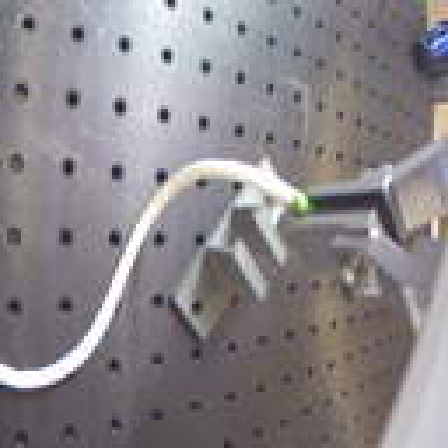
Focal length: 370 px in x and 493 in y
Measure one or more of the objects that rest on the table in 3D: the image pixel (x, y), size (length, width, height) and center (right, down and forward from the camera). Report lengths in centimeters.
1. gray metal bracket: [225, 267], [7.9, 3.1, 3.0], [1.1, 1.3, 20.2] cm

